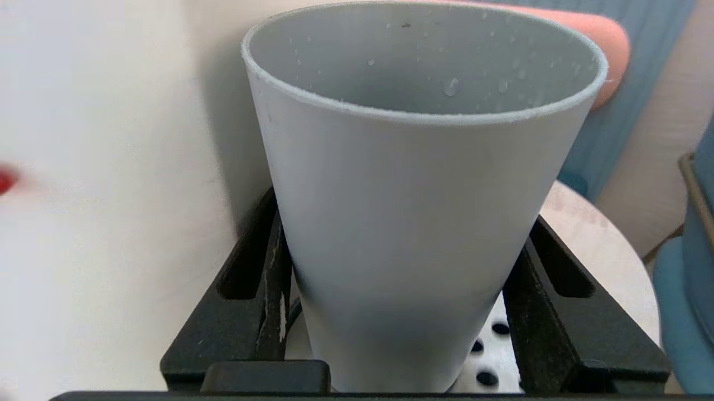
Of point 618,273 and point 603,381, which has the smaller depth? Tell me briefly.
Should be point 603,381.
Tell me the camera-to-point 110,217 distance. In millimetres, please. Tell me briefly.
Its depth is about 104 mm.
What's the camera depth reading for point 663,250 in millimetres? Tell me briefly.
Roughly 815 mm from the viewpoint.
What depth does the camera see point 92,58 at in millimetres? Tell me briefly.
The depth is 80 mm.
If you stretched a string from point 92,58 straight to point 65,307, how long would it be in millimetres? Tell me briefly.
My estimate is 93 mm.
